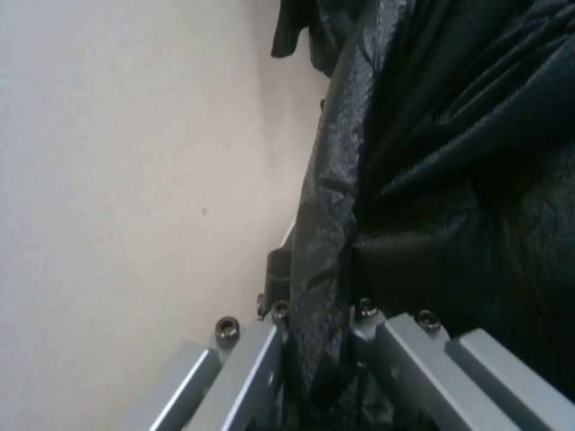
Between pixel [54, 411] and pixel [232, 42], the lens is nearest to pixel [232, 42].
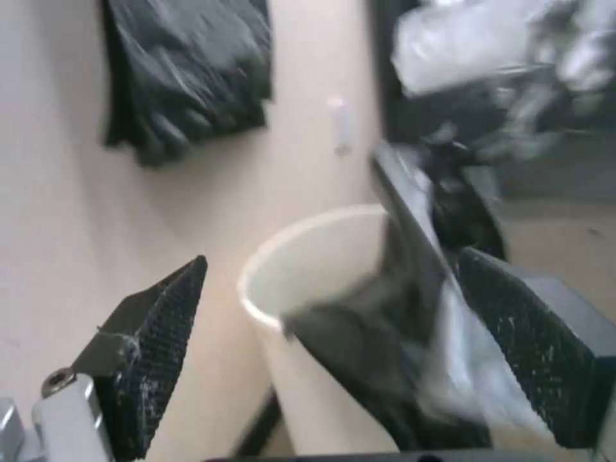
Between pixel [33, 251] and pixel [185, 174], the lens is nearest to pixel [33, 251].
